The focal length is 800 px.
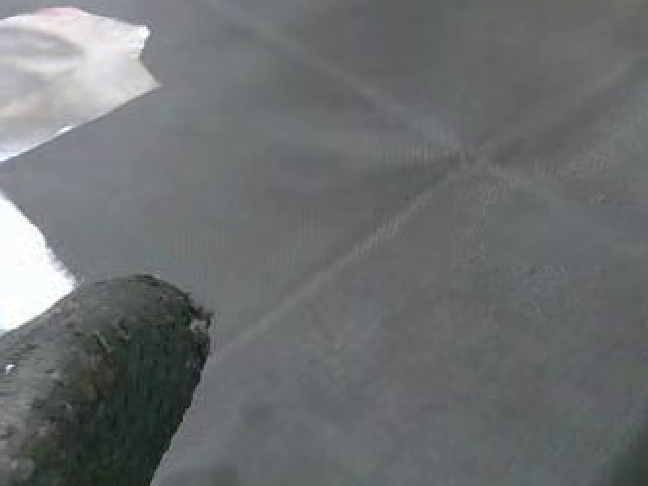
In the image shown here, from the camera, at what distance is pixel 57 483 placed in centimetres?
6.6

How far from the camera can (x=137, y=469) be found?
83mm

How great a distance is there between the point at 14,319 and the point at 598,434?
119 mm

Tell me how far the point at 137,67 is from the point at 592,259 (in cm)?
13.4

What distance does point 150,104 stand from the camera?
8.31 inches

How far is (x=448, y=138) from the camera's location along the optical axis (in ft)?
0.645

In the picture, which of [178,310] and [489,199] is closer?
[178,310]

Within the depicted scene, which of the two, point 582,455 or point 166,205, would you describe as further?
point 166,205

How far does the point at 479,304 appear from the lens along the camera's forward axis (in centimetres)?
16.3

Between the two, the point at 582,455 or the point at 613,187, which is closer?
the point at 582,455

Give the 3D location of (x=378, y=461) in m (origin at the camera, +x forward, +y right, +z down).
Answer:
(0.142, 0.010, 0.040)

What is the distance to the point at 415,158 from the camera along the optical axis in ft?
0.633

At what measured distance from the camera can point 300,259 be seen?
0.173 m

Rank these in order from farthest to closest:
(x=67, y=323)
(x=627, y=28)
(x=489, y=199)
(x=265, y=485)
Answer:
(x=627, y=28) > (x=489, y=199) > (x=265, y=485) > (x=67, y=323)

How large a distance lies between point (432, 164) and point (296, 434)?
78 millimetres

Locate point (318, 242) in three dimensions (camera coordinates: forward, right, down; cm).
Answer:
(17.6, -0.1, 0.0)

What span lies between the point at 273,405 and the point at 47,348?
0.080 metres

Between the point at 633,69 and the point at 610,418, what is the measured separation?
109mm

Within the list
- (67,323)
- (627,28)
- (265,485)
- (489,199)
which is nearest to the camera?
(67,323)

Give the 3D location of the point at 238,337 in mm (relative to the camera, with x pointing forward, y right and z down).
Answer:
(161, -17, 19)

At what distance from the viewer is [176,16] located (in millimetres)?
238

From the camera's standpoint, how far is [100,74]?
0.221m

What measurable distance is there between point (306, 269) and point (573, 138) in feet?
0.253
